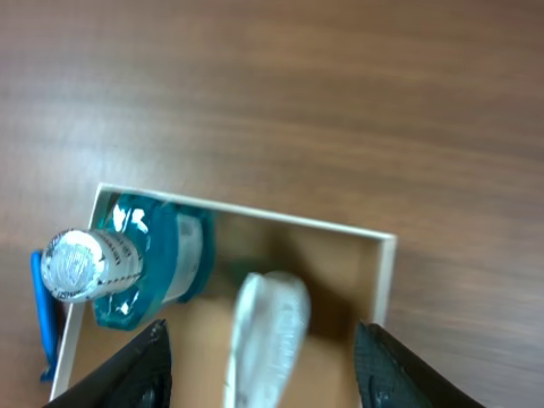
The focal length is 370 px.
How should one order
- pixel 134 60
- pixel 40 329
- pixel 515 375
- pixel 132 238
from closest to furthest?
pixel 132 238 < pixel 515 375 < pixel 40 329 < pixel 134 60

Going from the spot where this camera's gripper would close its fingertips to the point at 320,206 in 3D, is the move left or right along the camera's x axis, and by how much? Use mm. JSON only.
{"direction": "right", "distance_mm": 42}

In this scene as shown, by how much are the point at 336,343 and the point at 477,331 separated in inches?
4.61

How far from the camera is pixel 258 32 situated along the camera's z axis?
344 mm

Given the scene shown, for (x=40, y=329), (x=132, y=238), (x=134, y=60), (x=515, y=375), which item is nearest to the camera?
(x=132, y=238)

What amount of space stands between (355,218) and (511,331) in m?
0.157

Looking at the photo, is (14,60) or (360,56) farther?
(14,60)

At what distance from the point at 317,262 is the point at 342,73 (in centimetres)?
17.2

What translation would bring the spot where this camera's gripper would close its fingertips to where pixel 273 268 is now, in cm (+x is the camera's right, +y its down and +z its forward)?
(0.2, 2.1, 22.5)

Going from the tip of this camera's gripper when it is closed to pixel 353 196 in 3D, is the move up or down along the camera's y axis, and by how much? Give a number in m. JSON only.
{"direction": "up", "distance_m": 0.041}

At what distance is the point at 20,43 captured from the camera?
14.29 inches

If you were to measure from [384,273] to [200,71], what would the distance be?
0.248 meters

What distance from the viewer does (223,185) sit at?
332 millimetres

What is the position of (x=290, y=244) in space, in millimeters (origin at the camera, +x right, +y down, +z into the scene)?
(16, 35, 320)

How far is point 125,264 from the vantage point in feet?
0.558

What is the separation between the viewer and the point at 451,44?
0.329 metres

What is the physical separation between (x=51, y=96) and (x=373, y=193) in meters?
0.319

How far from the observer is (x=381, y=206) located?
319 millimetres

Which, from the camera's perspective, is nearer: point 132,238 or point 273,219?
point 132,238

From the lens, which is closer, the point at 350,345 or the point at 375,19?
the point at 350,345

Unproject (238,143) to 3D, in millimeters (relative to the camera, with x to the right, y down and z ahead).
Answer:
(-30, -55, 335)

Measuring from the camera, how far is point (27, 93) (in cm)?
35.7

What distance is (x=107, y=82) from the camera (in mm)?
351

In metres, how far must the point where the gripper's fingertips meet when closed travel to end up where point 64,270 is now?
0.106

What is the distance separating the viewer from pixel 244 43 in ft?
1.129

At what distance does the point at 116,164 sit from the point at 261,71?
0.525 ft

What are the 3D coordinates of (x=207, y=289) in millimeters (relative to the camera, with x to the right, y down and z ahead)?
(-56, 75, 323)
